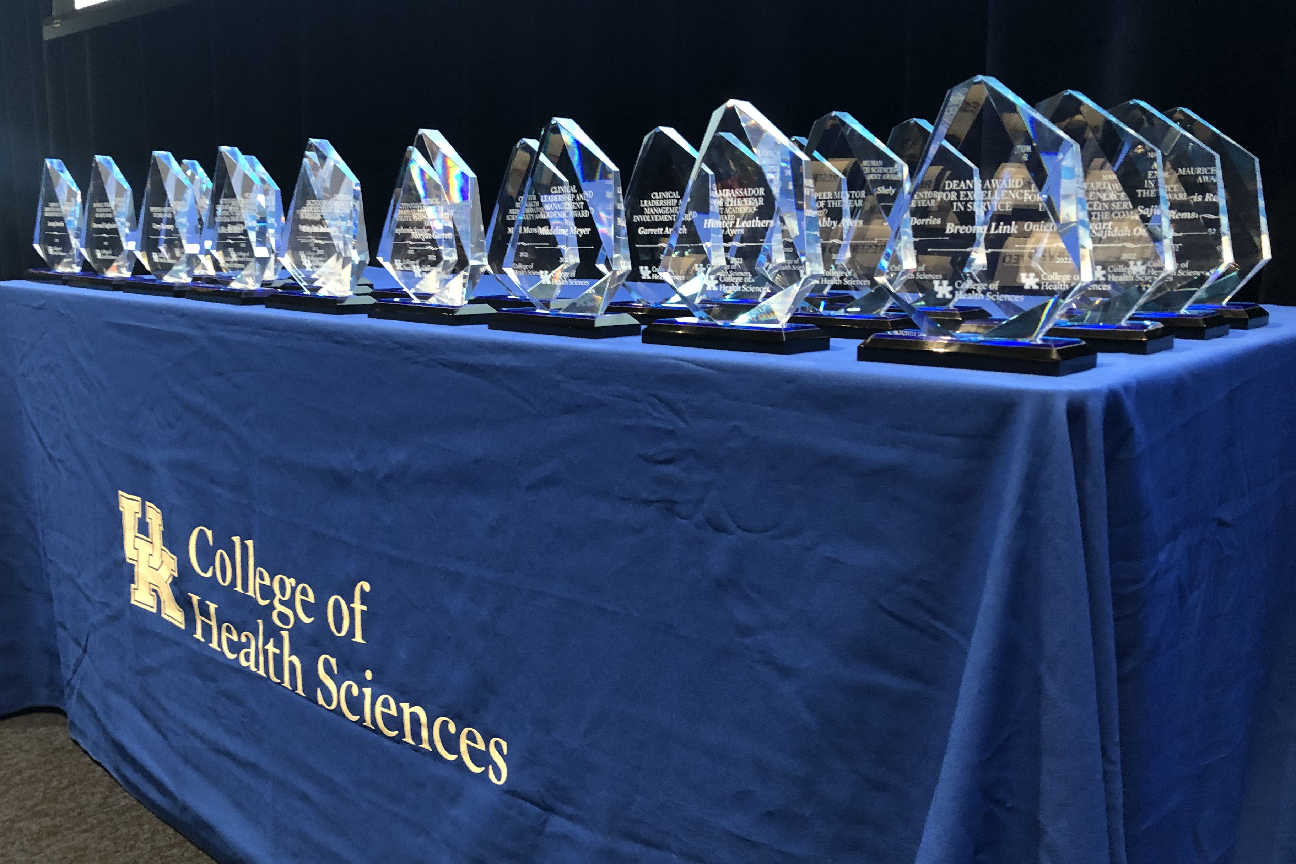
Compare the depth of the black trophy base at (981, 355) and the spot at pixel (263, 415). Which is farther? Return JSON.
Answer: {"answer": "spot at pixel (263, 415)"}
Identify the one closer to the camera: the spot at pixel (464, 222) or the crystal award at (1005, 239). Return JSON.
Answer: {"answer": "crystal award at (1005, 239)"}
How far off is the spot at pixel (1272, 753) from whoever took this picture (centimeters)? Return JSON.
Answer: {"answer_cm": 138.6}
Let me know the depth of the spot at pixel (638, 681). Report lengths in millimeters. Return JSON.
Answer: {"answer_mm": 1303}
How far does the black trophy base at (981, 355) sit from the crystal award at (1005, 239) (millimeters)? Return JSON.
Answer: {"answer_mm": 108}
